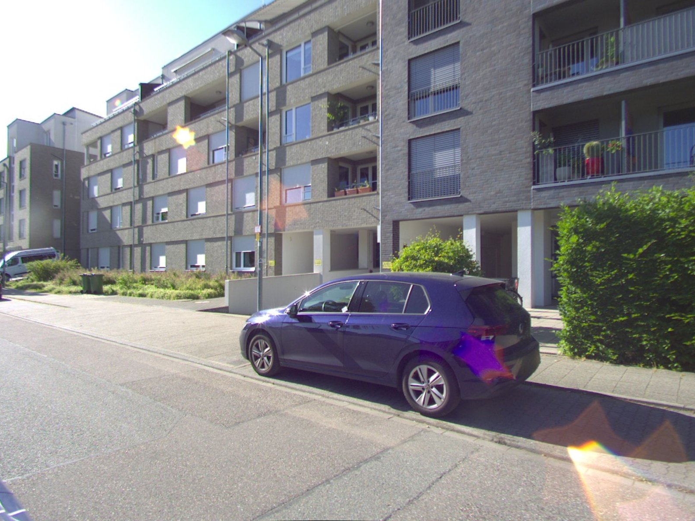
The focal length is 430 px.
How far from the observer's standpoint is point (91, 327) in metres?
11.4

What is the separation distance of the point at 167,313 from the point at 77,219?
35.8 m

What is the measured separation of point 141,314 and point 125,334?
412 centimetres

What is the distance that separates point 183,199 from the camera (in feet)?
86.2

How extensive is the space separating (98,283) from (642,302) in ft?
76.6

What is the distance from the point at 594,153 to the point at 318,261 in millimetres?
10997

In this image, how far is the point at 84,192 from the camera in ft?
119

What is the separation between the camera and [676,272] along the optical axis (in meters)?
6.38

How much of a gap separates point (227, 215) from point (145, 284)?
6.31 m

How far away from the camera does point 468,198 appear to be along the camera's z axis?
14608 millimetres

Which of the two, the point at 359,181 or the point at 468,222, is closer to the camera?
the point at 468,222

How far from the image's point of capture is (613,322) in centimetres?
686

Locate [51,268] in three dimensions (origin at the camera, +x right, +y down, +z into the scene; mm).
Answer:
(-22402, 600, 31665)

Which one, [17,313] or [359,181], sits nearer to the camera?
[17,313]

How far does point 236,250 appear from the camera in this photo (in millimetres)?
23160

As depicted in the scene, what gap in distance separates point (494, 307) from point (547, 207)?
9.84 m

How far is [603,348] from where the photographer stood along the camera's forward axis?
7.02m

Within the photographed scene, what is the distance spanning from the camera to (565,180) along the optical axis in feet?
42.6

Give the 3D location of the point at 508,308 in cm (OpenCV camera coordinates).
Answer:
(171, 50, 473)

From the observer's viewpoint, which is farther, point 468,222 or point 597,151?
point 468,222

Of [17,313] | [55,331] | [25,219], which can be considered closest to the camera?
[55,331]

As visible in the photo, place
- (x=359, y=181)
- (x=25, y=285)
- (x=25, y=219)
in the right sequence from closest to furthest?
(x=359, y=181), (x=25, y=285), (x=25, y=219)

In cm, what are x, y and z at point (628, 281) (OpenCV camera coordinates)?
(420, 31, 671)
